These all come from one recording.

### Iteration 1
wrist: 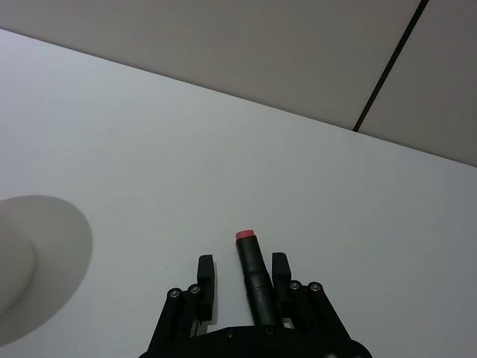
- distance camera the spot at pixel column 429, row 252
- Roughly 19.5 centimetres.
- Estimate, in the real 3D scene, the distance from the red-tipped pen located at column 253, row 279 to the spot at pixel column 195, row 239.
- Roughly 5.1 centimetres.

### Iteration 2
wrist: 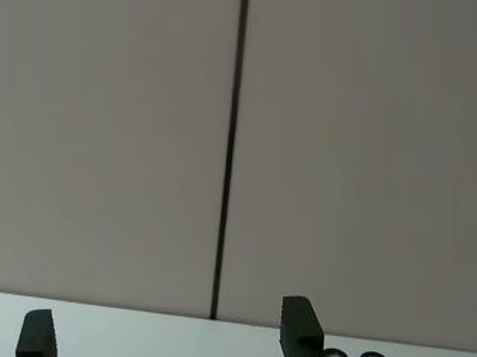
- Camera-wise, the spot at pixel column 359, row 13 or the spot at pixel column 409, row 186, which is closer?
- The spot at pixel column 359, row 13.

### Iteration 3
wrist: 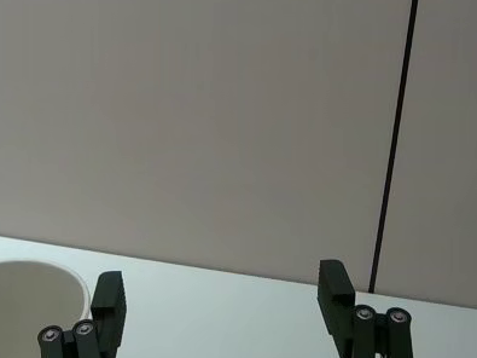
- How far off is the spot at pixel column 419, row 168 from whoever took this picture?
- Roughly 36.5 centimetres.
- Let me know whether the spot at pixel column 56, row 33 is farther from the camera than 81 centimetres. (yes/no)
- No.
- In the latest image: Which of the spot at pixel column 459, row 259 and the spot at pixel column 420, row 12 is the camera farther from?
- The spot at pixel column 459, row 259.
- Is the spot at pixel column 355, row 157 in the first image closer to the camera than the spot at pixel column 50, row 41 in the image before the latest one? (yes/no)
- Yes.
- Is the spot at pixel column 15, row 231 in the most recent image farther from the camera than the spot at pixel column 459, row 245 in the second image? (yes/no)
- Yes.
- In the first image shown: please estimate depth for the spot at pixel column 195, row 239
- Roughly 19.0 centimetres.
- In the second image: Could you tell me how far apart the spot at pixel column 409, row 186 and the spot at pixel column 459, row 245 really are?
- Roughly 4.8 centimetres.
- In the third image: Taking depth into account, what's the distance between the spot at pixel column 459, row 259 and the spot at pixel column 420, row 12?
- Roughly 19.6 centimetres.
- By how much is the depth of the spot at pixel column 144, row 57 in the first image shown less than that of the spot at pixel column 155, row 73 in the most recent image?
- 8.4 centimetres.
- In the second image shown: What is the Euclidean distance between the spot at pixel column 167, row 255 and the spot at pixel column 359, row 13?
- Roughly 17.9 centimetres.
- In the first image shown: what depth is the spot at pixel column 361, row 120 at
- Roughly 26.1 centimetres.
